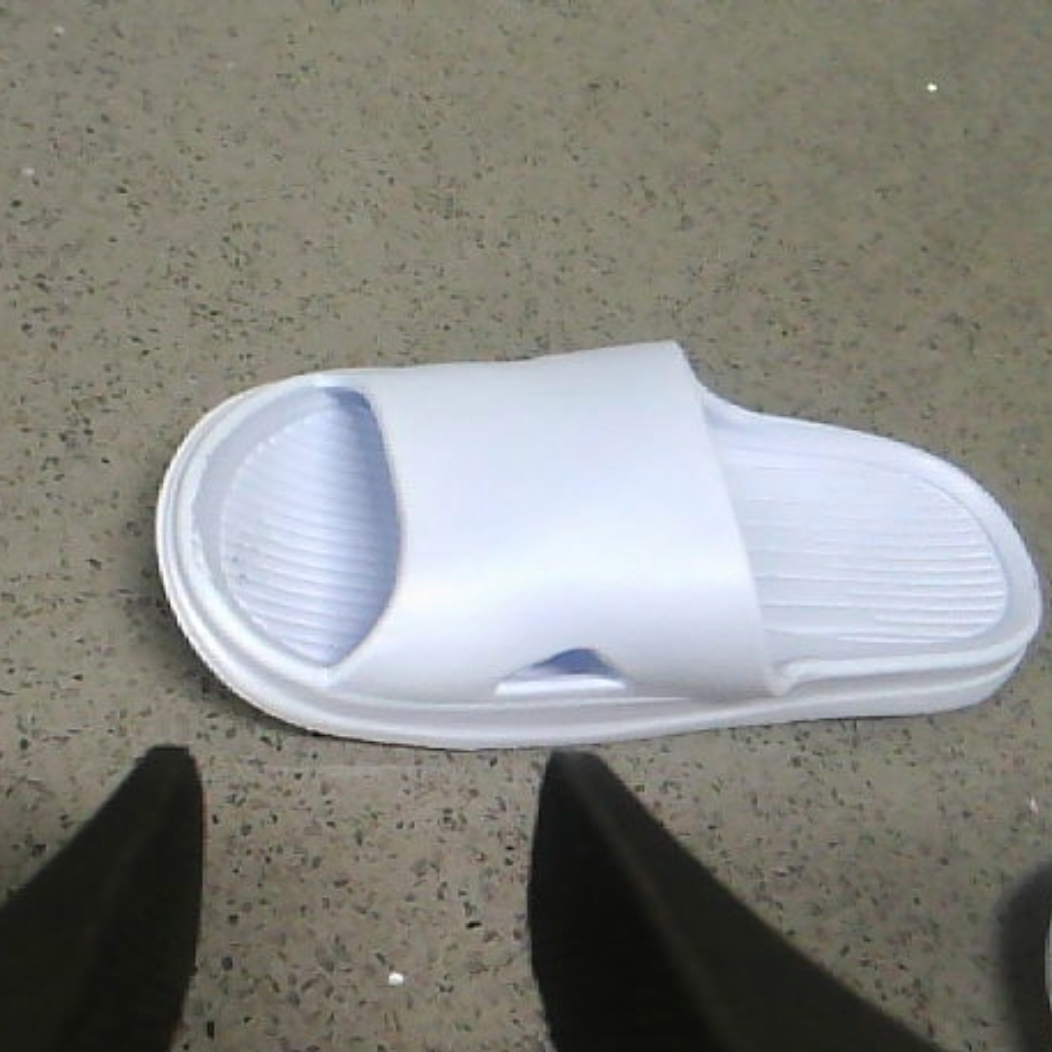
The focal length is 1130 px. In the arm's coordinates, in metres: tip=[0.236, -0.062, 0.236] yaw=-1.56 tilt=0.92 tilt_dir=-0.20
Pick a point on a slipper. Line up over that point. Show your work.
Slipper: at (549, 551)
Going straight down, the gripper lands at: (179, 994)
Offset right in the image ≈ 0.062 m
Offset up in the image ≈ 0.085 m
Image right, in the arm's axes = (cos(yaw), sin(yaw)) = (cos(-1.56), sin(-1.56)) = (0.011, -1.000)
Image up, in the arm's axes = (-sin(yaw), cos(yaw)) = (1.000, 0.011)
Move = offset right × image right + offset up × image up = 0.062 × (0.011, -1.000) + 0.085 × (1.000, 0.011) = (0.086, -0.061) m
Target = tip + move = (0.236, -0.062) + (0.086, -0.061) = (0.322, -0.123) m
Length of the move = √(0.086² + (-0.061)²) = 0.105 m
Lined up already (within 0.02 m)? 0.105 ≥ 0.02, so no
